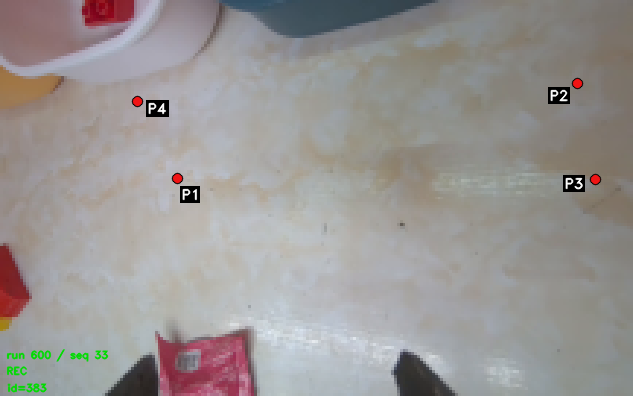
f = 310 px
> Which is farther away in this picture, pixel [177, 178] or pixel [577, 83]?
pixel [177, 178]
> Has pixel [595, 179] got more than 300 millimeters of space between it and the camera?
no
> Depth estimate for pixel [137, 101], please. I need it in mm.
233
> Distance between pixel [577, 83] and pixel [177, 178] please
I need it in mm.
239
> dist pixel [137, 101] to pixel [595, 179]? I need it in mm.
290
